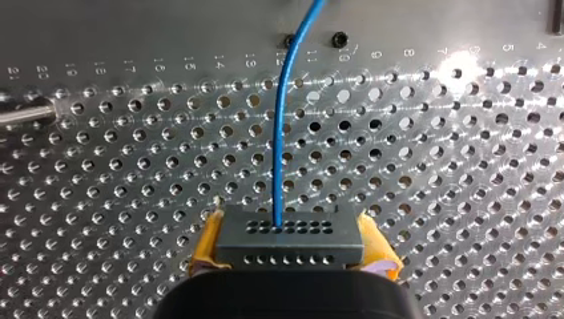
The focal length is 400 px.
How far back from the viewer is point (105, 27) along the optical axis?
258 mm

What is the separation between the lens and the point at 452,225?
281 mm

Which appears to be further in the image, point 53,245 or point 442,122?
point 53,245

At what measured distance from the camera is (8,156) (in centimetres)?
28.5

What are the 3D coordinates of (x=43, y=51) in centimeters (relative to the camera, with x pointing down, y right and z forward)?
(-7.9, -15.8, 26.4)

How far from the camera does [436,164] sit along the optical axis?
0.270 m

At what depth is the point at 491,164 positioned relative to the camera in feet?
0.880

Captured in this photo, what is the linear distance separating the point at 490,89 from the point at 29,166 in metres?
0.317

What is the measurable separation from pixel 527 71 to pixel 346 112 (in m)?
0.114

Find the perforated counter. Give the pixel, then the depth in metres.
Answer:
(466, 200), 0.275 metres

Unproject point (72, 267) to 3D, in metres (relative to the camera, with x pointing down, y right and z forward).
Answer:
(0.074, -0.161, 0.307)

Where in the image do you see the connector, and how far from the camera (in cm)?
(289,234), 11.1 cm

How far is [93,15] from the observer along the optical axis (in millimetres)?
256

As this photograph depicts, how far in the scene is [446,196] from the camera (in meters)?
0.276

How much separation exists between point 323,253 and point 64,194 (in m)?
0.251

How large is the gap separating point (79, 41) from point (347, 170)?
19.6 centimetres

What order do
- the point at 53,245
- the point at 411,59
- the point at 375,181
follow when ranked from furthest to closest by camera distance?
the point at 53,245
the point at 375,181
the point at 411,59

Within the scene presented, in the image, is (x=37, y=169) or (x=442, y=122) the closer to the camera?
(x=442, y=122)

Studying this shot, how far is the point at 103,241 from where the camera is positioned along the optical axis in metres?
0.301

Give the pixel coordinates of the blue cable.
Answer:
(277, 153)
